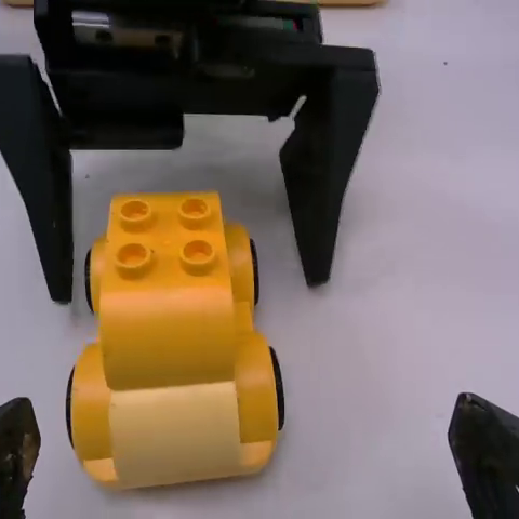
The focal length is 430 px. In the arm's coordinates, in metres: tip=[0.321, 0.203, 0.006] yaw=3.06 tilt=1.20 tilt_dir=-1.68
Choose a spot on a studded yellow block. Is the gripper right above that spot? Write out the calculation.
Studded yellow block: at (177, 400)
Where the gripper would land: (241, 454)
Error right in the picture ≈ -0.017 m
Error up in the picture ≈ 0.010 m
Picture right, in the arm's axes = (cos(yaw), sin(yaw)) = (cos(3.06), sin(3.06)) = (-0.997, 0.082)
Picture up, in the arm's axes = (-sin(yaw), cos(yaw)) = (-0.082, -0.997)
Move = error right × picture right + error up × picture up = -0.017 × (-0.997, 0.082) + 0.010 × (-0.082, -0.997) = (0.016, -0.011) m
New position = tip + move = (0.321, 0.203) + (0.016, -0.011) = (0.337, 0.192) m
Length of the move = √(0.016² + (-0.011)²) = 0.019 m
Lined up (within 0.02 m)? 0.019 < 0.02, so yes
